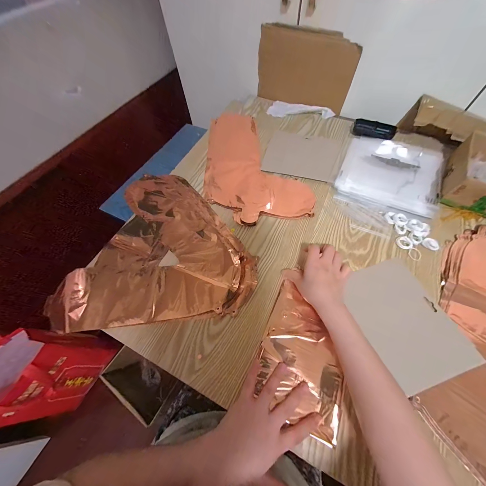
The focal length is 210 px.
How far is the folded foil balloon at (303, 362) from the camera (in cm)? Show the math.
Edge pixels: (284, 280), (331, 447)
Actual span ≈ 28.1 cm
Span in pixels = √((331 − 284)² + (447 − 280)²) = 173 px
Depth = focal length × actual span ÷ span in pixels = 210 × 28.1 ÷ 173 = 34.1 cm
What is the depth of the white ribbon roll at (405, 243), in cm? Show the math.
Edge pixels: (395, 242), (412, 242)
Actual span ≈ 3.5 cm
Span in pixels = 412 − 395 = 17 px
Depth = focal length × actual span ÷ span in pixels = 210 × 3.5 ÷ 17 = 43.2 cm
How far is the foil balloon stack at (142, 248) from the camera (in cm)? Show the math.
Edge pixels: (57, 287), (255, 287)
Actual span ≈ 42.8 cm
Span in pixels = 255 − 57 = 198 px
Depth = focal length × actual span ÷ span in pixels = 210 × 42.8 ÷ 198 = 45.4 cm
